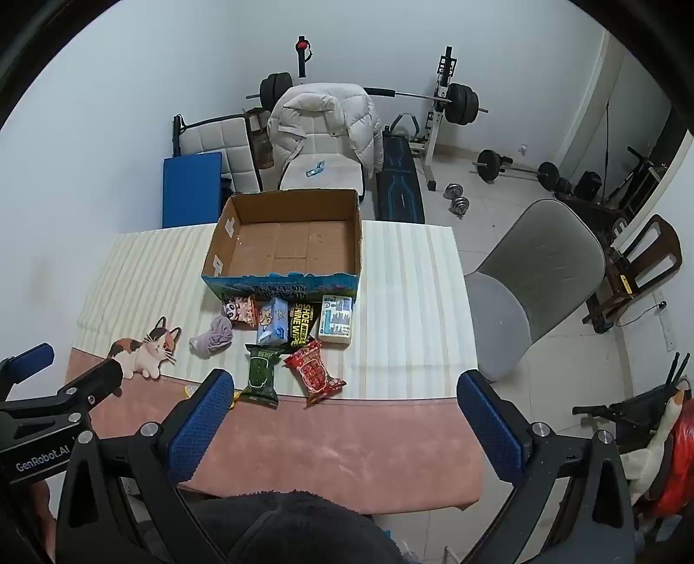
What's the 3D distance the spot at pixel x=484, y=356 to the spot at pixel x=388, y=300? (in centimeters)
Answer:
48.5 cm
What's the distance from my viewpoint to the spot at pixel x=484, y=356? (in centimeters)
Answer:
81.5 cm
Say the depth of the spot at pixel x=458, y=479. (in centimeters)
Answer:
40.2 cm
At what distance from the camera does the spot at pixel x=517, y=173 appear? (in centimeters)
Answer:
203.0 cm
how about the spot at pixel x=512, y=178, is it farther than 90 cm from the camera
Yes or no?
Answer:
yes
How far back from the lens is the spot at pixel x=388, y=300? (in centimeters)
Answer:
59.2 cm
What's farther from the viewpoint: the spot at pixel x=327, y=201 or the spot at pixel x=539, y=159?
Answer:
the spot at pixel x=539, y=159
